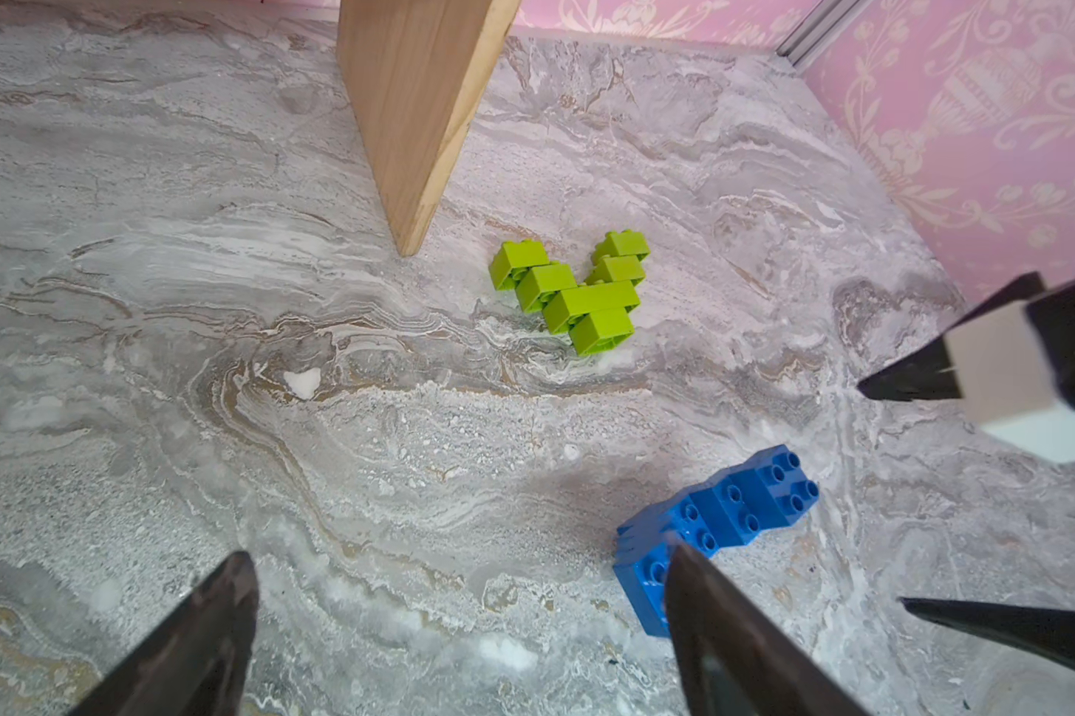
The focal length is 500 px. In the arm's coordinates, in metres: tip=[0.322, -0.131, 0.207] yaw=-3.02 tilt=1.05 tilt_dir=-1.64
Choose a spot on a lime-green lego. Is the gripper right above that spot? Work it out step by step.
Lime-green lego: pixel (573, 295)
Spot straight below the gripper: (341, 600)
Gap right in the image ≈ 0.135 m
Gap up in the image ≈ 0.174 m
Image right, in the arm's axes = (cos(yaw), sin(yaw)) = (cos(-3.02), sin(-3.02)) = (-0.993, -0.121)
Image up, in the arm's axes = (-sin(yaw), cos(yaw)) = (0.121, -0.993)
Move = gap right * image right + gap up * image up = 0.135 * (-0.993, -0.121) + 0.174 * (0.121, -0.993) = (-0.113, -0.189) m
Target = tip + move = (0.322, -0.131) + (-0.113, -0.189) = (0.209, -0.320) m
Distance to move = sqrt((-0.113)^2 + (-0.189)^2) = 0.220 m
Lined up (within 0.02 m)? 0.220 >= 0.02, so no
